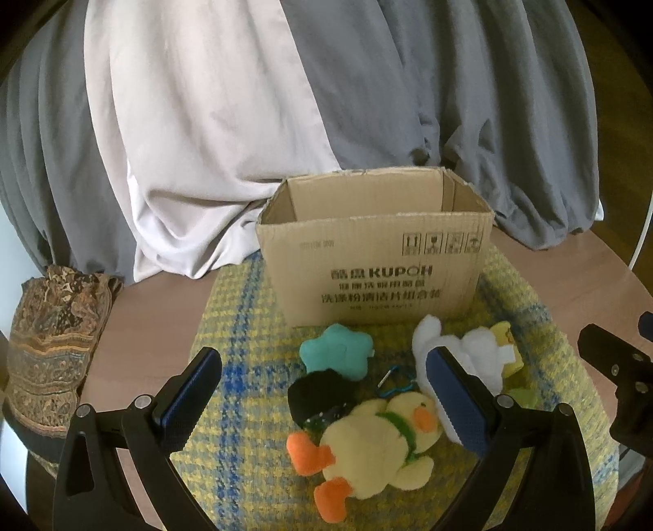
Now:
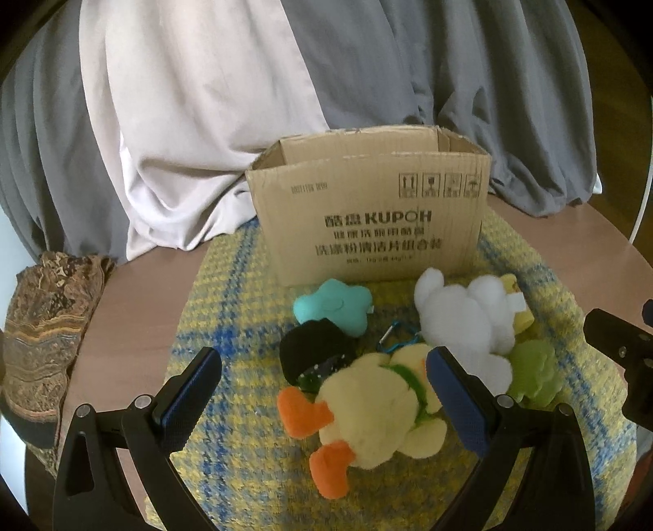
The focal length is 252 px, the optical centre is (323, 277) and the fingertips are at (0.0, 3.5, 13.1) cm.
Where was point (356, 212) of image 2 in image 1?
[361, 267]
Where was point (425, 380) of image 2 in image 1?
[416, 427]
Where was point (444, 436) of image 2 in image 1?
[430, 471]
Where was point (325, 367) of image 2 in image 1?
[329, 414]
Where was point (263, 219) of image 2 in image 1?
[272, 270]
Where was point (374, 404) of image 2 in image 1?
[370, 450]
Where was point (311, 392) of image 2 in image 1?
[316, 434]
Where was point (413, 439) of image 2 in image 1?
[403, 475]
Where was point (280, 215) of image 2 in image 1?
[288, 267]
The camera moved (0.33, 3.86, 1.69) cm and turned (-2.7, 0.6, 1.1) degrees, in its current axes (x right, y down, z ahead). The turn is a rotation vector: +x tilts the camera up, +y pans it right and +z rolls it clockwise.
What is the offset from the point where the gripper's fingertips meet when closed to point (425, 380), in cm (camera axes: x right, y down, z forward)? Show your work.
Match in image 1: (416, 427)
Lens distortion: too large to triangulate
Depth by eye ≈ 15.1 cm
Right of the camera ≈ 7.0 cm
Down from the camera ≈ 7.0 cm
Offset = (right, down, depth) − fingertips = (7.0, 7.0, 15.1) − (0.0, 3.5, 13.1) = (7.0, 3.5, 2.0) cm
Between the fingers? no
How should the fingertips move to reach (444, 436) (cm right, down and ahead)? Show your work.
Match in image 1: (430, 471)
Lens distortion: too large to triangulate
Depth by eye ≈ 14.1 cm
Right of the camera ≈ 8.8 cm
Down from the camera ≈ 11.6 cm
Offset = (right, down, depth) − fingertips = (8.8, 11.6, 14.1) − (0.0, 3.5, 13.1) = (8.8, 8.1, 1.0) cm
Between the fingers? no
